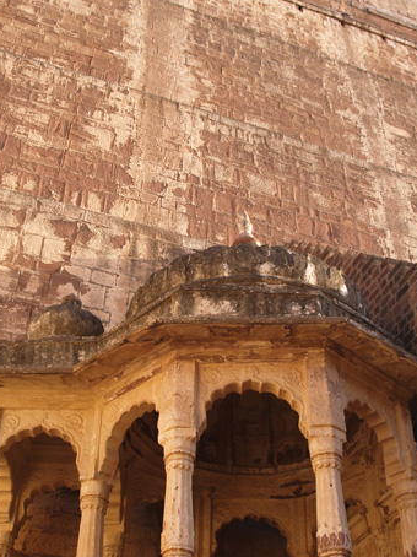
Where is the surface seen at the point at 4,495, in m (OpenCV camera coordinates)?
(-1.69, 1.79, 6.74)

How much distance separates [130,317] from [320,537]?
2150 mm

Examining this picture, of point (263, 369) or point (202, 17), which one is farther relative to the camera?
point (202, 17)

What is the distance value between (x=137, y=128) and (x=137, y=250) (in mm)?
2003

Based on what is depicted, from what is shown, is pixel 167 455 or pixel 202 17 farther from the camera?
pixel 202 17

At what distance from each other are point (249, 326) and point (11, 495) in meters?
2.58

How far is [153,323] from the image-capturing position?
18.9 feet

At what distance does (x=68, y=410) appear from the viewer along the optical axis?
6513 mm

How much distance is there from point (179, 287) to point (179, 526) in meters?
1.71

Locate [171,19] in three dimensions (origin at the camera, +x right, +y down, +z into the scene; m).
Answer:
(-0.56, -3.92, 12.08)

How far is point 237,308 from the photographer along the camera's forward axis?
5.90 m

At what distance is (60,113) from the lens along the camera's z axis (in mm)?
10161

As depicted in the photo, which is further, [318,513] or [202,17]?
[202,17]

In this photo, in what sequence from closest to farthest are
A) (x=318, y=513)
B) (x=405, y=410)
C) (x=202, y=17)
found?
(x=318, y=513) → (x=405, y=410) → (x=202, y=17)

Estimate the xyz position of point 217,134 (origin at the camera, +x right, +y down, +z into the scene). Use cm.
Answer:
(13, -199, 1105)

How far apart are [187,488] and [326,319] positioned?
154cm

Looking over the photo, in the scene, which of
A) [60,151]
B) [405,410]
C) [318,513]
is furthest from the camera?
[60,151]

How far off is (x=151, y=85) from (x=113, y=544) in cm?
648

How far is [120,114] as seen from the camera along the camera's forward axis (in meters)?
10.5

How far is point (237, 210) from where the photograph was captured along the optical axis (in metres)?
10.4

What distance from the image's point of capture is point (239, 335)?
233 inches

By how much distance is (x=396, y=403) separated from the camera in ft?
21.8

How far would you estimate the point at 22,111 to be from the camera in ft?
32.7
